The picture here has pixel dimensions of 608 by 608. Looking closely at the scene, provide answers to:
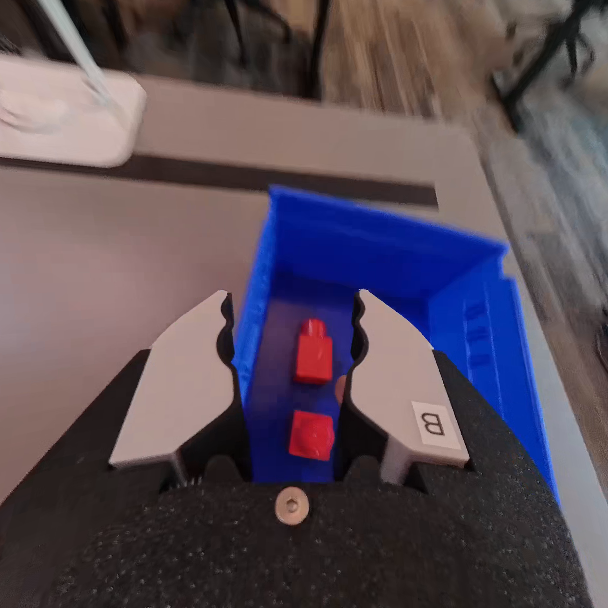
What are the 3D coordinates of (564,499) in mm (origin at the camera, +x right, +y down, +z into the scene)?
(246, 187, 269)

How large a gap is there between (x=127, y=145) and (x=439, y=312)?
1.395 feet

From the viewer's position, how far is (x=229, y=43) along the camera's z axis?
169.4 centimetres

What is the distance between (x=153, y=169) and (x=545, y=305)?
158.9 cm

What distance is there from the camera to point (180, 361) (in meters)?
0.084

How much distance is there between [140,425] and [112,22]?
2.144 meters

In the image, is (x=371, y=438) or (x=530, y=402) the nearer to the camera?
(x=371, y=438)

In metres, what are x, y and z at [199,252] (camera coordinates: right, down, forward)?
(-0.118, -0.057, 0.313)

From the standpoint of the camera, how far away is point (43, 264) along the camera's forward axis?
0.276 meters

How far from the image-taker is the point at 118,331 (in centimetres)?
26.3

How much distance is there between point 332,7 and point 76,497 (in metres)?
2.936

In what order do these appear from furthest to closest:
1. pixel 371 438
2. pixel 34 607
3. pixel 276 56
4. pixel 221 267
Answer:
1. pixel 276 56
2. pixel 221 267
3. pixel 371 438
4. pixel 34 607

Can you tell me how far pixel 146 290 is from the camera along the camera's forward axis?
28.4cm

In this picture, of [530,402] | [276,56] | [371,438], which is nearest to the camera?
[371,438]

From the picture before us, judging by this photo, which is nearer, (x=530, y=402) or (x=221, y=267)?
(x=530, y=402)

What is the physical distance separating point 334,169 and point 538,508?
41.6 cm

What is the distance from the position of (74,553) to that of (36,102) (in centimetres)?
50.9

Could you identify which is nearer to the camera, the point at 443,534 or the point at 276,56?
the point at 443,534

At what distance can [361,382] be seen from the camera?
79 mm

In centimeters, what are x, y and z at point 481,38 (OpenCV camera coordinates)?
(133.6, -200.8, 223.9)

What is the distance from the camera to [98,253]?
0.290 metres

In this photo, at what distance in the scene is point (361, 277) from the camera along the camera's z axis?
0.313 meters

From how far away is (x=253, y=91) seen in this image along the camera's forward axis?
1555mm
